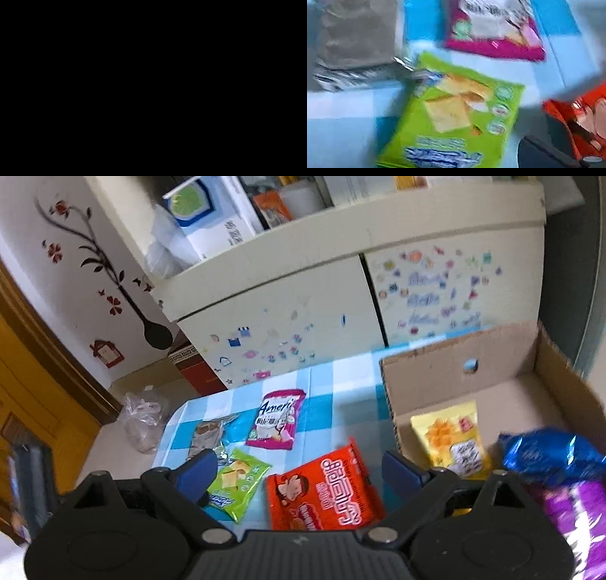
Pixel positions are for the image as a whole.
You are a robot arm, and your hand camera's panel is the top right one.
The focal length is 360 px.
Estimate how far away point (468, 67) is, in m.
0.240
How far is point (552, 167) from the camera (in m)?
0.111
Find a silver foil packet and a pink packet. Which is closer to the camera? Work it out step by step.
Silver foil packet: pixel (352, 39), depth ≈ 21.7 cm
Pink packet: pixel (490, 11), depth ≈ 25.5 cm
Compare the depths: 21.7 < 25.5
Closer to the camera: silver foil packet
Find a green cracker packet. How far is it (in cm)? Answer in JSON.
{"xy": [452, 121], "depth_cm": 20.3}
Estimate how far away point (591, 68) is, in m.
0.244
